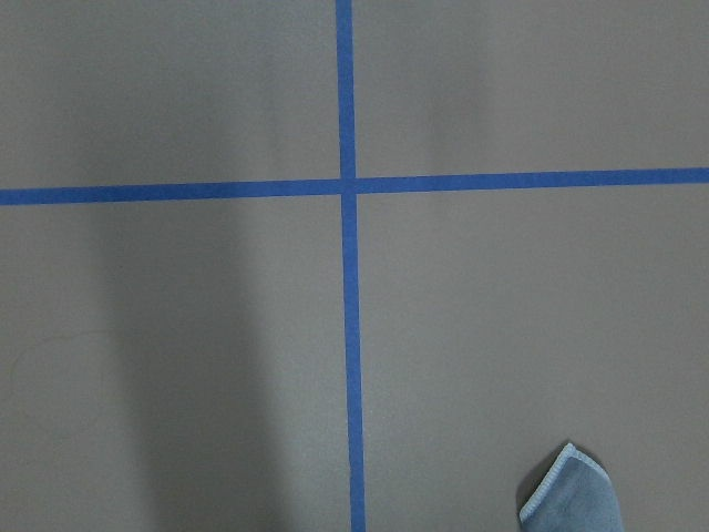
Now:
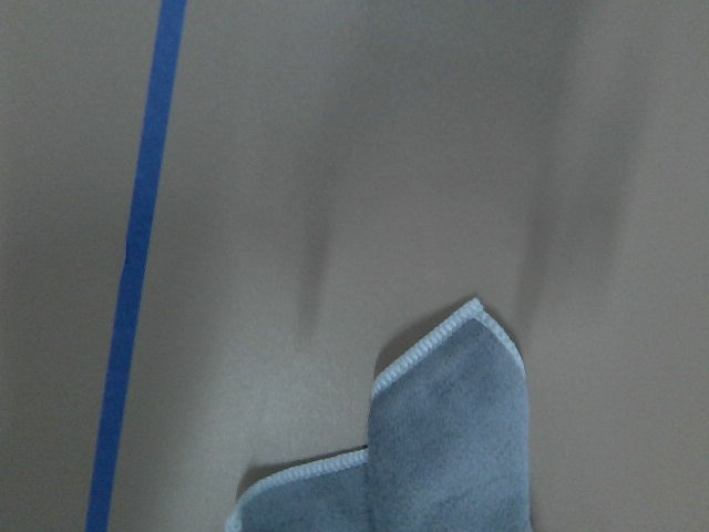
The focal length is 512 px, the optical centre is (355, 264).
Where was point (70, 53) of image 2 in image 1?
[295, 363]
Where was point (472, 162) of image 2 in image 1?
[547, 364]
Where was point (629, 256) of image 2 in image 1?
[657, 394]
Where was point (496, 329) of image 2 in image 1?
[587, 460]
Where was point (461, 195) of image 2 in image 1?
[545, 385]
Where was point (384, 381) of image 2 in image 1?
[529, 510]
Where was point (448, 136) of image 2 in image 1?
[529, 353]
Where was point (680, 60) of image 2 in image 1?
[659, 274]
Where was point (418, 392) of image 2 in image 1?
[550, 513]
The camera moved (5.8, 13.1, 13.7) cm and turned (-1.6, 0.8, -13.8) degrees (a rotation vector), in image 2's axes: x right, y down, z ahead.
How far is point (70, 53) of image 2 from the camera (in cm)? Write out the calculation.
In image 1: (295, 363)
Lens distortion: small
Without the rotation = (295, 363) rotated by (1.6, -0.8, 13.8) degrees = (268, 331)
Disparity in y = 331 - 53 = 278 px
Pixels from centre = 331 - 264 = 67 px
Depth = (focal length · move down - pixels from centre · move ahead) / disparity = (512 · 13.1 - 67 · 13.7) / 278 = (6707.2 - 917.9) / 278 = 5789.3 / 278 = 20.8 cm
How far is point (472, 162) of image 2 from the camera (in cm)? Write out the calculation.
In image 1: (547, 364)
Lens distortion: small
Without the rotation = (547, 364) rotated by (1.6, -0.8, 13.8) degrees = (510, 390)
Disparity in y = 390 - 162 = 228 px
Pixels from centre = 390 - 264 = 126 px
Depth = (focal length · move down - pixels from centre · move ahead) / disparity = (512 · 13.1 - 126 · 13.7) / 228 = (6707.2 - 1726.2) / 228 = 4981 / 228 = 21.8 cm
